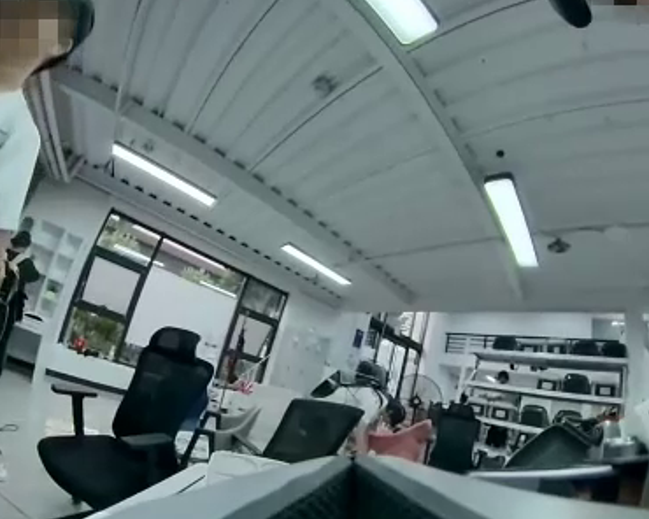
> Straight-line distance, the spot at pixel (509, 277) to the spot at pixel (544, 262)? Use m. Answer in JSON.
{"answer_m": 0.443}
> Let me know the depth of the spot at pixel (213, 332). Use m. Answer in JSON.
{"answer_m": 4.059}
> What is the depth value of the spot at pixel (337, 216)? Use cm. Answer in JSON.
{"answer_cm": 310.0}
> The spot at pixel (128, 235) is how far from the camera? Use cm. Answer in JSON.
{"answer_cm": 359.4}
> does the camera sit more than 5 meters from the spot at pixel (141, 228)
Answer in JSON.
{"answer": false}
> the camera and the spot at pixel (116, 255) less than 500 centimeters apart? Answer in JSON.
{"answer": true}
